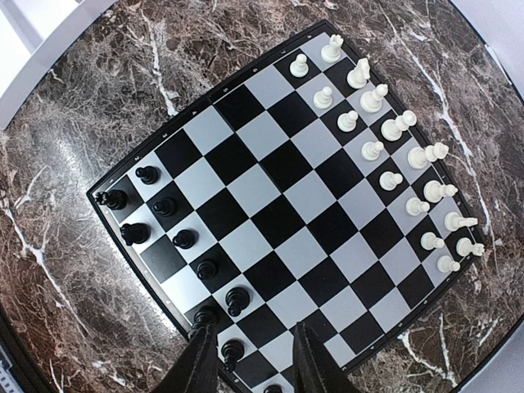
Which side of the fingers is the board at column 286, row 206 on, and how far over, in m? right 0.025 m
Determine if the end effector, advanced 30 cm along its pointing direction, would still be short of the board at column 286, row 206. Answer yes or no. no
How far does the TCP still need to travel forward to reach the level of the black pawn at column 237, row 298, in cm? 9.4 cm
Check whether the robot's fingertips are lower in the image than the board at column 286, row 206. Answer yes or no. yes
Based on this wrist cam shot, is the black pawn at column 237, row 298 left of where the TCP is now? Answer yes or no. yes
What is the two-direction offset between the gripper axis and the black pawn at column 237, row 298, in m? left 0.014 m and down 0.075 m
